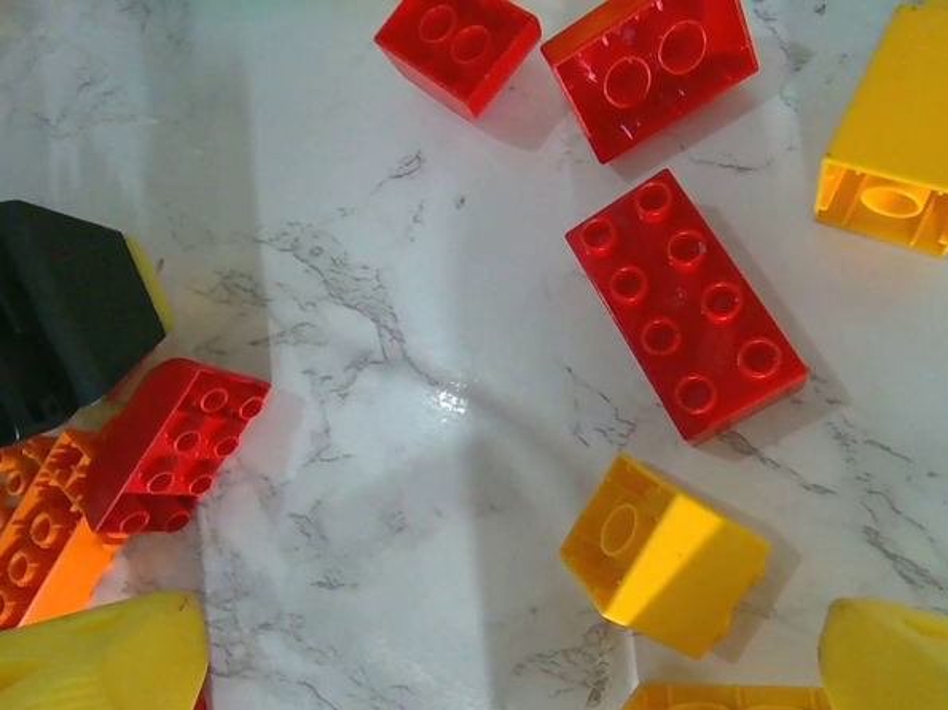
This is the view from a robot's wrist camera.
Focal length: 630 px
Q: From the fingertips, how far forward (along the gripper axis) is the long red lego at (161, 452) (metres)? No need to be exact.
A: 0.10 metres.
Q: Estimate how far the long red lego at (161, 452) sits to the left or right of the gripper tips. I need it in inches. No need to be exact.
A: Left 4 inches.
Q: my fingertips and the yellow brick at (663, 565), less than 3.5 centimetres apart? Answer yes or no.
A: No.
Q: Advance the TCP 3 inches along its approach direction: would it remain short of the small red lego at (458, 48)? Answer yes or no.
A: Yes.
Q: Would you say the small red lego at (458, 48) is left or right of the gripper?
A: Left.
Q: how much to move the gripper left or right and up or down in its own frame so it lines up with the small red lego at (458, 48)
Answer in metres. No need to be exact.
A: Left 0.02 metres, up 0.09 metres.
